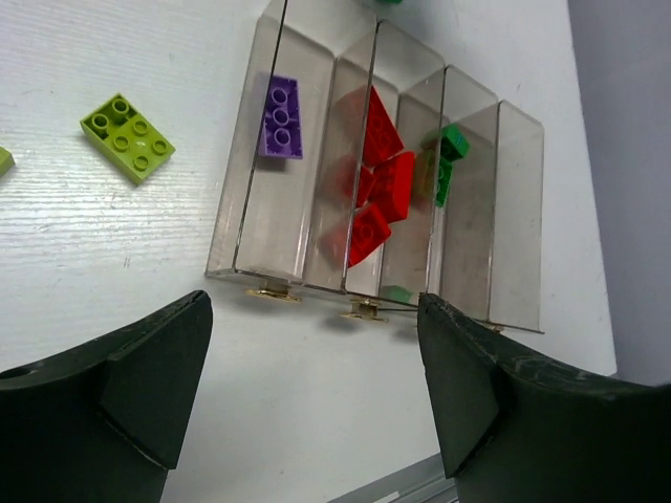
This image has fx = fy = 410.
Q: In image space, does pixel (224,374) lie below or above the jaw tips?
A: below
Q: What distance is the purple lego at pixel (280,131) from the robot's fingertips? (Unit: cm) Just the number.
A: 19.9
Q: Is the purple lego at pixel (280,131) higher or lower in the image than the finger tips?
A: higher
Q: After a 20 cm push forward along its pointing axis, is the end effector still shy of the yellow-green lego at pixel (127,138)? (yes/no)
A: no
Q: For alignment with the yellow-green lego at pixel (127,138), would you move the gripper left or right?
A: left
